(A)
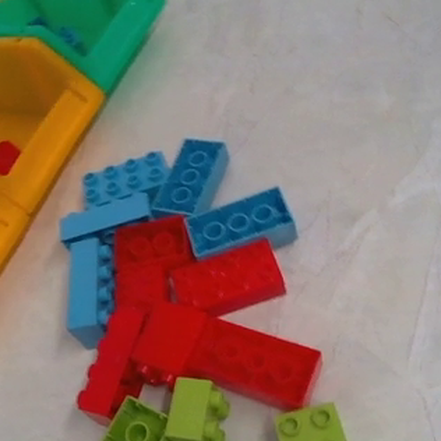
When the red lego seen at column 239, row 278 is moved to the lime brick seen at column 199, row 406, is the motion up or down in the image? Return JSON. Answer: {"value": "down"}
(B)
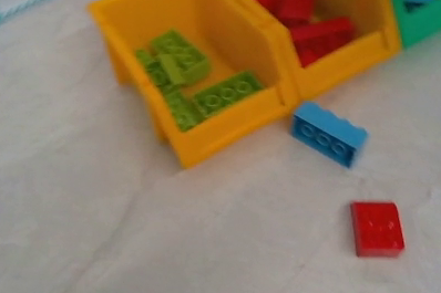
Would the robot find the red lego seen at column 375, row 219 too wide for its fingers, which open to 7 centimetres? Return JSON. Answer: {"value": false}
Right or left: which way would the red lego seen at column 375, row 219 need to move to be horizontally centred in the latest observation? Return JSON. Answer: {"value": "left"}
